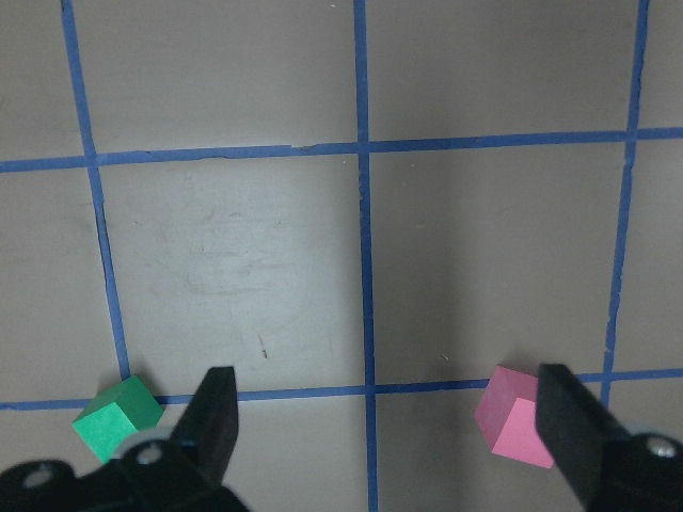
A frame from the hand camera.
> Estimate the real-world distance between point (x=371, y=330) and point (x=615, y=294).
23.7 centimetres.
> Find the distance between point (x=70, y=328) and the camera.
47.4 centimetres.
> Looking at this photo, what's the depth of point (x=469, y=108)?
43.3 centimetres.
> Please tell me the depth of point (x=54, y=474) as seen from the camera.
9.3 centimetres.
> If I'm looking through this camera, how far away is point (x=615, y=294)?
48.0 centimetres.
> Point (x=494, y=430) or point (x=223, y=415): which one is nearer the camera?
Point (x=223, y=415).
> camera to point (x=371, y=330) distance pls
48.3 centimetres.
> Let me check the distance from point (x=469, y=108) to point (x=54, y=474).
41.1 centimetres.
